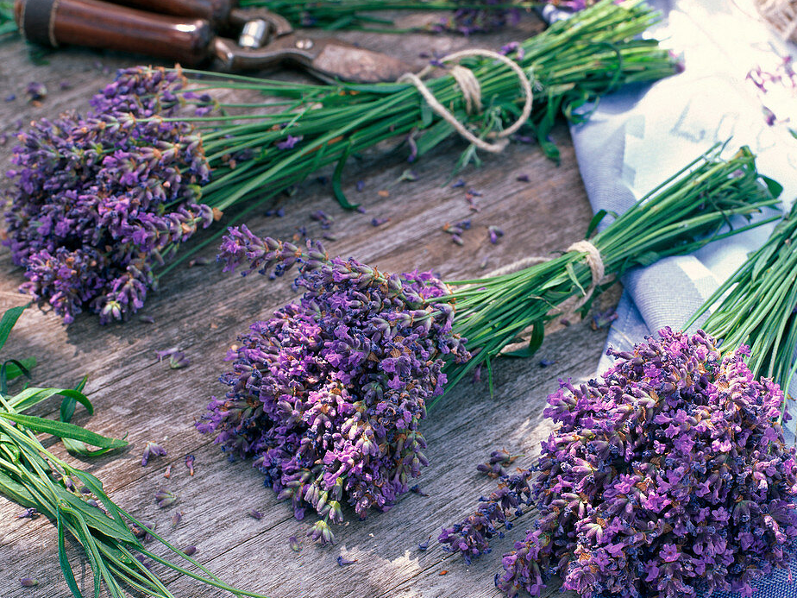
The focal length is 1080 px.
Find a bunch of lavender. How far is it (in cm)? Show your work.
Position in the image: (406, 335)
Edges: (216, 439), (752, 173)
Apparent size = √((752 - 216)² + (439 - 173)²) = 598 px
Actual size ≈ 24.3 cm
Depth = focal length × actual size / apparent size = 1080 × 24.3 / 598 = 43.9 cm
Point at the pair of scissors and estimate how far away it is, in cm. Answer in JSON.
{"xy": [176, 22], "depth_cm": 60.0}
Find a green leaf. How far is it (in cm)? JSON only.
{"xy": [66, 563], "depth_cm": 40.6}
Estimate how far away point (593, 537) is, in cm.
39.9
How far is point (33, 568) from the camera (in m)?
0.430
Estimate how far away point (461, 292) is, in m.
0.469
